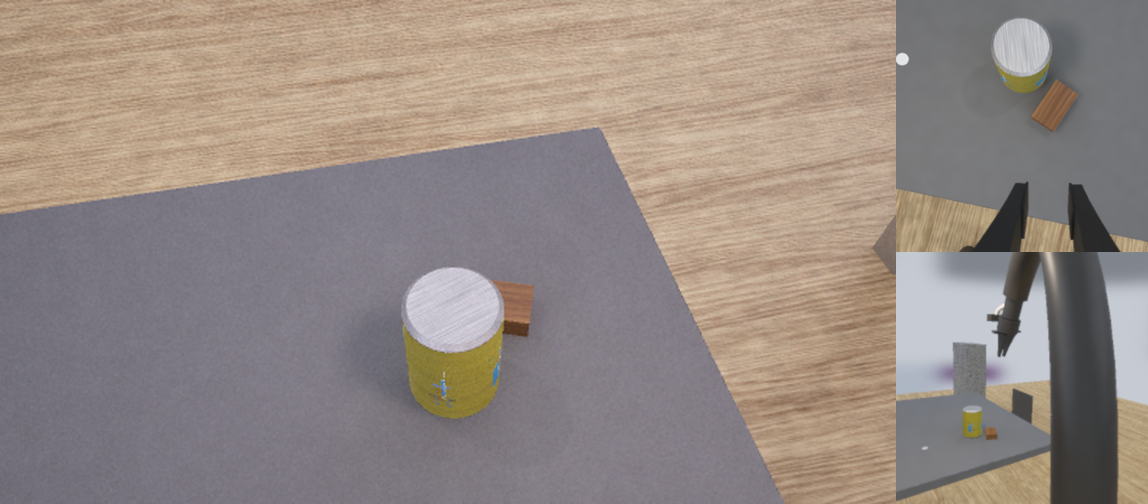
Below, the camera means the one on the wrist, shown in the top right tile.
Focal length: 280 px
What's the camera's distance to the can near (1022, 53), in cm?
33.5 centimetres
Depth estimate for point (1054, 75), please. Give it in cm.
44.3 centimetres
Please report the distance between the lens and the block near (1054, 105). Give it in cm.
41.8 centimetres
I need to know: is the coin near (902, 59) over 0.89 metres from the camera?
nope
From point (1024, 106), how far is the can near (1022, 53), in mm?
120 millimetres
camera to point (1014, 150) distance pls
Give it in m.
0.436 metres
